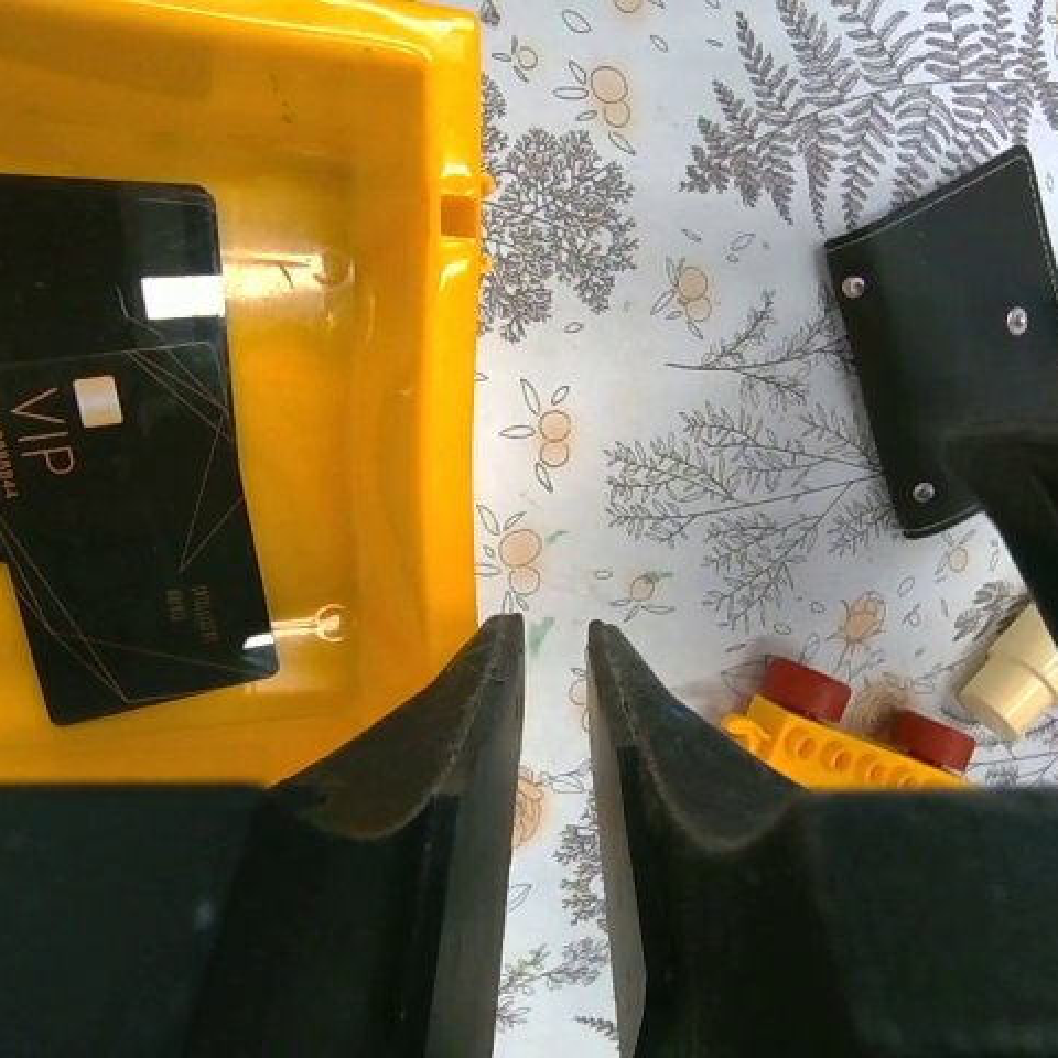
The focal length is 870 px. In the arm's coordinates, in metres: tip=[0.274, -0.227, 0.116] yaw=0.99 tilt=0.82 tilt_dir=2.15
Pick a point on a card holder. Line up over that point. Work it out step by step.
Card holder: at (964, 329)
Where the gripper would land: (412, 556)
Gap right in the image ~ 0.177 m
Gap up in the image ~ 0.069 m
Image right, in the arm's axes = (cos(yaw), sin(yaw)) = (cos(0.99), sin(0.99)) = (0.549, 0.836)
Image up, in the arm's axes = (-sin(yaw), cos(yaw)) = (-0.836, 0.549)
Move = gap right * image right + gap up * image up = 0.177 * (0.549, 0.836) + 0.069 * (-0.836, 0.549) = (0.039, 0.186) m
Goal = tip + move = (0.274, -0.227) + (0.039, 0.186) = (0.313, -0.041) m
Distance to move = sqrt(0.039**2 + 0.186**2) = 0.190 m
Lined up before moving (within 0.02 m)? 0.190 >= 0.02, so no
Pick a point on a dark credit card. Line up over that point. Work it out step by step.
Dark credit card: at (106, 452)
Where the gripper would land: (412, 556)
Gap right in the image ~ -0.074 m
Gap up in the image ~ 0.029 m
Image right, in the arm's axes = (cos(yaw), sin(yaw)) = (cos(0.99), sin(0.99)) = (0.549, 0.836)
Image up, in the arm's axes = (-sin(yaw), cos(yaw)) = (-0.836, 0.549)
Move = gap right * image right + gap up * image up = -0.074 * (0.549, 0.836) + 0.029 * (-0.836, 0.549) = (-0.065, -0.046) m
Goal = tip + move = (0.274, -0.227) + (-0.065, -0.046) = (0.209, -0.273) m
Distance to move = sqrt((-0.065)**2 + (-0.046)**2) = 0.080 m
Lined up before moving (within 0.02 m)? 0.080 >= 0.02, so no
